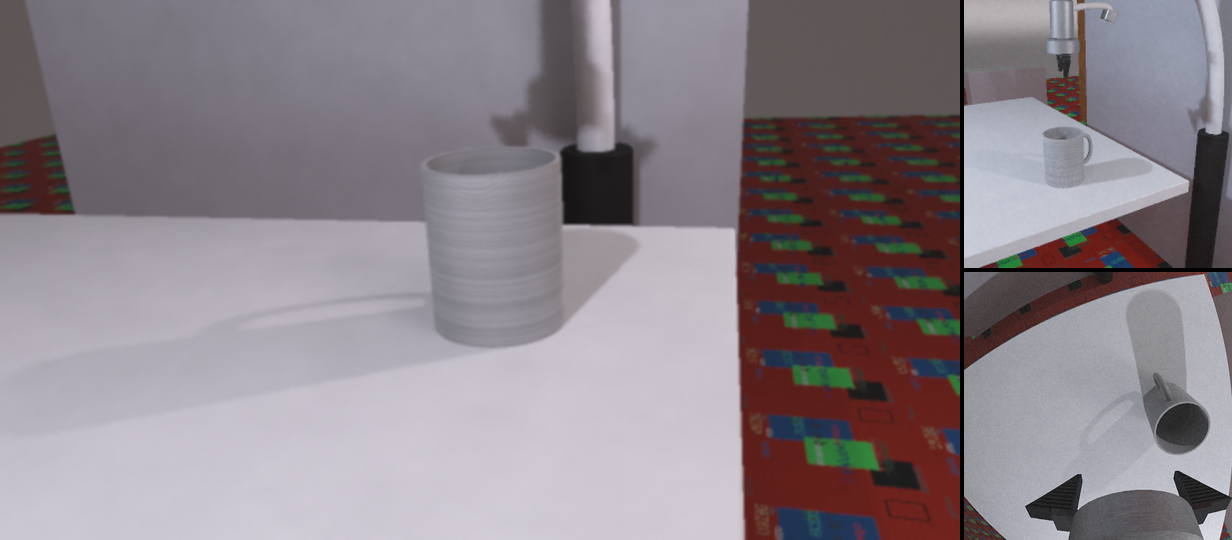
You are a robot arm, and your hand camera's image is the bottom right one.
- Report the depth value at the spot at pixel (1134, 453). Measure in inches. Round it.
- It's roughly 15 in from the lens.
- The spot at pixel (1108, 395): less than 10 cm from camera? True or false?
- False.
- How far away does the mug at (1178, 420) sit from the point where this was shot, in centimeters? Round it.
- 34 cm.
